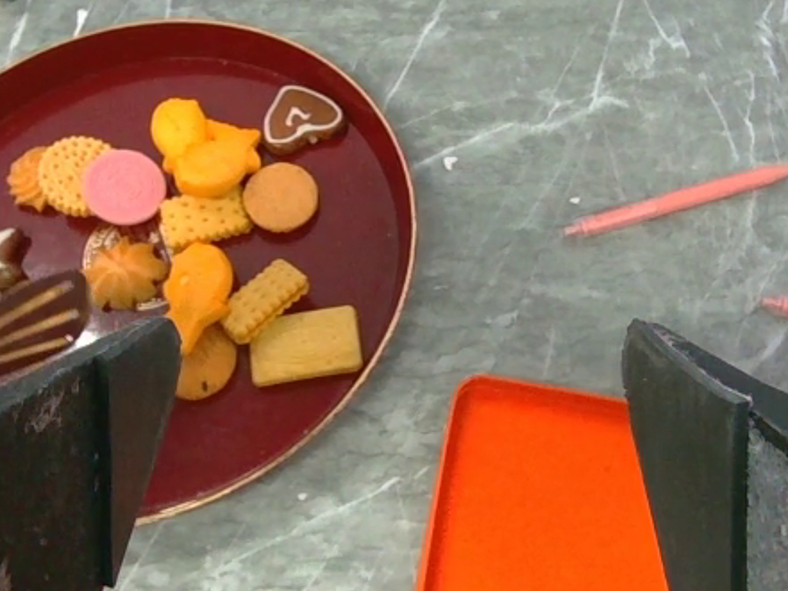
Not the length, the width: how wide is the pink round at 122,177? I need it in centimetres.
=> Roughly 4.3 cm.
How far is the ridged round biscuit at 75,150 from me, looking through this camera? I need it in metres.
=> Roughly 0.436 m.
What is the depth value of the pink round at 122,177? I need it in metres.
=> Roughly 0.433 m.
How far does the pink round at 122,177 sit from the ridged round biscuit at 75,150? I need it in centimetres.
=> Roughly 3.2 cm.
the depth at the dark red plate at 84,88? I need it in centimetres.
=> Roughly 48.4 cm.
